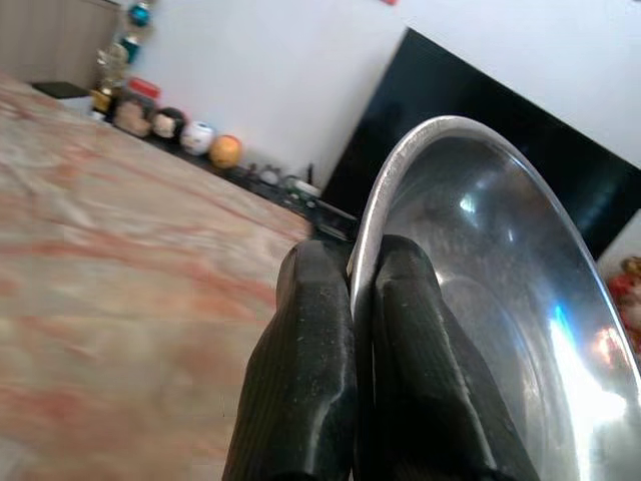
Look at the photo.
- how about pixel (588, 451), is it farther than 5in from the camera
[a] Yes
[b] No
- a
- Pixel (483, 176) and pixel (122, 282): distance?
[a] 44.5in
[b] 21.2in
[c] 14.6in
[d] 30.7in
- c
- Camera-to-pixel (8, 421) range?
[a] 16.2in
[b] 9.6in
[c] 5.7in
- b
- the depth at pixel (483, 176)?
[a] 1.5in
[b] 6.9in
[c] 15.0in
[d] 3.2in
- b
- please estimate depth for pixel (7, 357)
[a] 19.7in
[b] 3.5in
[c] 11.1in
[d] 6.2in
- c
- Pixel (561, 245) closer than pixel (118, 208)?
[a] Yes
[b] No
- a
- Estimate how far from the lens pixel (122, 282) is.
[a] 16.3in
[b] 7.7in
- a
- If I drew a straight line from pixel (588, 451) to pixel (561, 245), how long would it be?
[a] 2.5in
[b] 3.8in
[c] 1.2in
[d] 1.7in
- b
